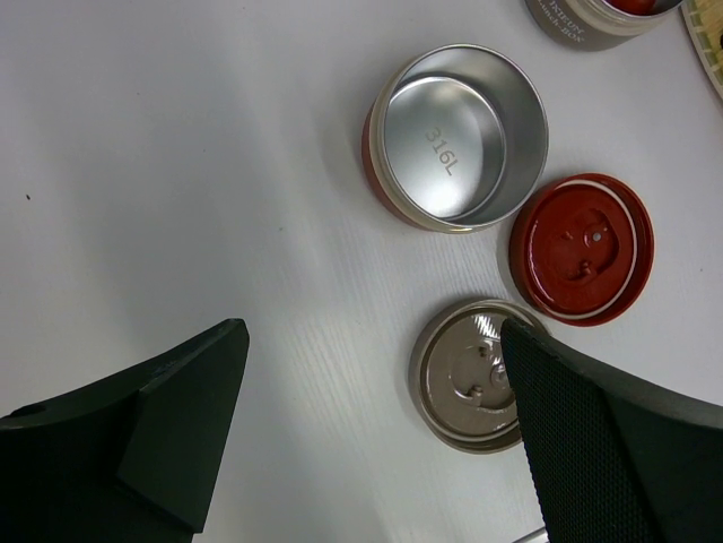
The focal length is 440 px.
If each half of the frame held a separate inventory, which half's inventory, left or right, would be missing the red lid at (582,248)?

left

Would lifting the red lid at (582,248) straight up in the picture leave it on the right side of the image?

yes

Which side border of the image, right or left, has less space between it and the tan lid at (475,375)?

right

